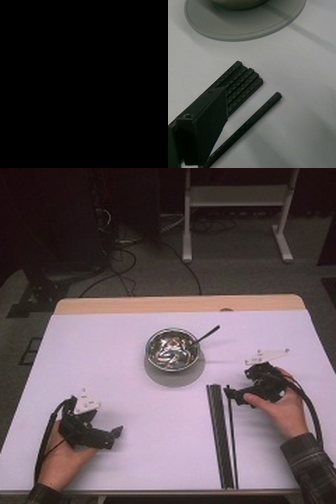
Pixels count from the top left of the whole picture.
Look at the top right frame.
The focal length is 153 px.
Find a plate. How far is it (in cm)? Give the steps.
Position in the image: (242, 24)
Edge pixels: (187, 21), (292, 21)
Size in pixels = 292 - 187 = 105 px
True size ≈ 12.6 cm
Distance = focal length · true size / size in pixels = 153 · 12.6 / 105 = 18.4 cm
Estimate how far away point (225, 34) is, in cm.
16.7
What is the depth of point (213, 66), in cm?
15.3
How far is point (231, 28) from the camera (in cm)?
17.1
